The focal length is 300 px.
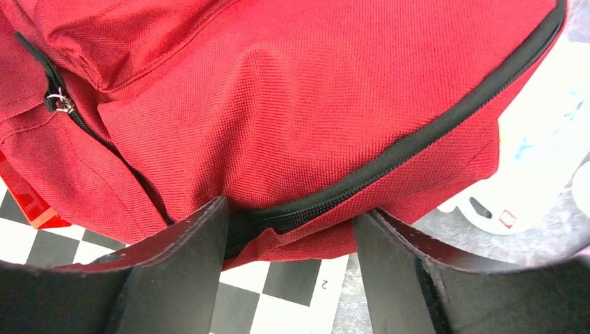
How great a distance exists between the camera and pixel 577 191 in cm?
22.8

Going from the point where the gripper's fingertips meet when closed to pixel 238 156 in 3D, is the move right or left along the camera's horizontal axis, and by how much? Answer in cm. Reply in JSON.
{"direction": "left", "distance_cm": 2.3}

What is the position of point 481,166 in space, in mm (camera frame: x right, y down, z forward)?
(70, -1, 111)

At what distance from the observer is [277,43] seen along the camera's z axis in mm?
122

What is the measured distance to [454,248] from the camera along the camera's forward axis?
0.269 ft

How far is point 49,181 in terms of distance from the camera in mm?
179

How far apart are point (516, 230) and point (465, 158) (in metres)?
0.164

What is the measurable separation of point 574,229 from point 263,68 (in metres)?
0.260

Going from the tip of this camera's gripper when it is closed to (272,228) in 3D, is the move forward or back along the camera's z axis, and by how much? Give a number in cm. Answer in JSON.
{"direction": "back", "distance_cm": 2.1}

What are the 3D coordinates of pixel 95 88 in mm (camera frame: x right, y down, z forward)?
(-123, -50, 185)

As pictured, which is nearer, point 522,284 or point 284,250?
point 522,284

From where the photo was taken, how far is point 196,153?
0.135 meters

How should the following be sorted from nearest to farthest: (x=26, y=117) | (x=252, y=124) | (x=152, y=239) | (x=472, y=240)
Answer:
1. (x=152, y=239)
2. (x=252, y=124)
3. (x=26, y=117)
4. (x=472, y=240)

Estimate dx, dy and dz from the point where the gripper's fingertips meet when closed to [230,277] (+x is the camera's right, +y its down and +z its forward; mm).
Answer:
(-46, 67, 78)

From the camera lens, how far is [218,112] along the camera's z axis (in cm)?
12.9

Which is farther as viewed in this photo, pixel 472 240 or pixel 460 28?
pixel 472 240

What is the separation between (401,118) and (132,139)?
0.432 ft

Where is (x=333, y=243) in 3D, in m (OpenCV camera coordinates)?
(0.020, 0.037, 0.146)

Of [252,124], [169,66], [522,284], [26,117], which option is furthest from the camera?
[26,117]

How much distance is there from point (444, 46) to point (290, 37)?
5.8cm

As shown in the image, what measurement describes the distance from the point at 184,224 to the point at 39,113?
0.559 ft

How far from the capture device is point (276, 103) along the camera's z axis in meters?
0.123

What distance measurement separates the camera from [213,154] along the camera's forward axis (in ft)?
0.436

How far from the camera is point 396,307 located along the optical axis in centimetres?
8.7

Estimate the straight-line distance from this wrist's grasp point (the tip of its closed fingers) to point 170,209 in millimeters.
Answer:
60

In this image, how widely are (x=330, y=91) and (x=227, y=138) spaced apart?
4.9 cm
